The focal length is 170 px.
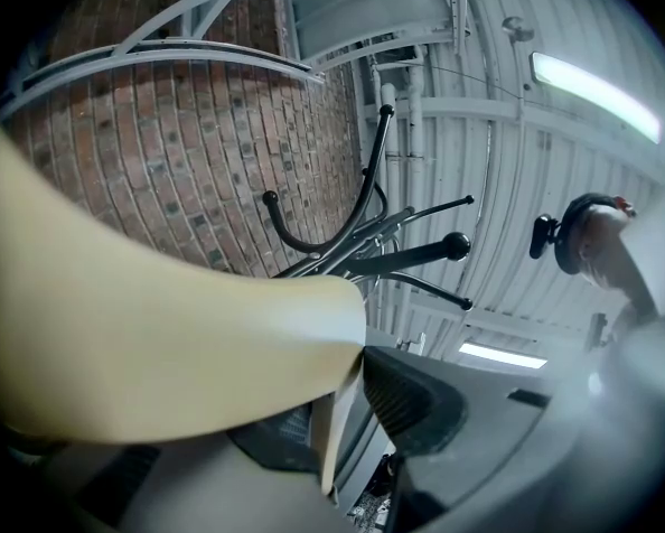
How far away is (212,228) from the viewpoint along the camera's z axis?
1.594ft

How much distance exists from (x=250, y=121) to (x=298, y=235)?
20.80 inches

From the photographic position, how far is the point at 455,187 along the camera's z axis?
3.873ft

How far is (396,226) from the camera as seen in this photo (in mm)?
299

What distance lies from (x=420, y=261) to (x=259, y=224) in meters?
0.645

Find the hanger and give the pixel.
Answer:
(149, 344)

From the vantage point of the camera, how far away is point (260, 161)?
0.559m

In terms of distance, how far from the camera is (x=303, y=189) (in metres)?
0.780

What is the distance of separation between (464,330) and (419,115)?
245.9 centimetres

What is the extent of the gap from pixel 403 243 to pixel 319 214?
0.833 meters

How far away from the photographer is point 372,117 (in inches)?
42.35

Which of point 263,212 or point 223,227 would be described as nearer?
point 223,227

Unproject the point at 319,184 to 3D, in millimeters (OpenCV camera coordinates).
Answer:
(-73, -446, 860)

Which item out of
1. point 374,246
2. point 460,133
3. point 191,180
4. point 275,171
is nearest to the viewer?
point 374,246

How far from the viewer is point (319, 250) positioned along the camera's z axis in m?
0.178

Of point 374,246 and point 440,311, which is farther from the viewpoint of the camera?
point 440,311

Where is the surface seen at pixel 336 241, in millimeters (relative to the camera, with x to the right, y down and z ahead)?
(4, -28, 189)

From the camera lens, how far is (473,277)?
1464 mm
